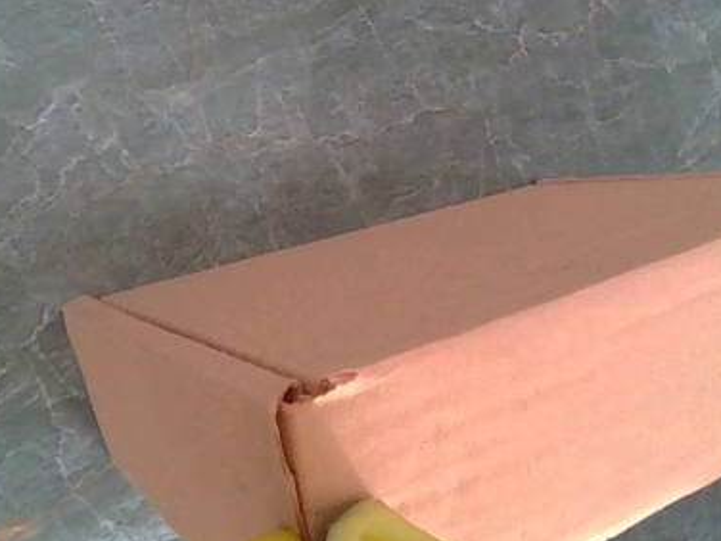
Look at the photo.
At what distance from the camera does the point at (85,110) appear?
The camera is 0.164 metres from the point at (85,110).
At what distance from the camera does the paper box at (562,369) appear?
The camera is 0.108 metres from the paper box at (562,369).
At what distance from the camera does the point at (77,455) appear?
The camera is 0.171 metres from the point at (77,455).
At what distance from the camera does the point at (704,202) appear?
The camera is 0.158 metres from the point at (704,202).
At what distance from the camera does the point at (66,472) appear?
The camera is 0.170 metres from the point at (66,472).
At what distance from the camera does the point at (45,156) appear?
The camera is 0.160 metres from the point at (45,156).
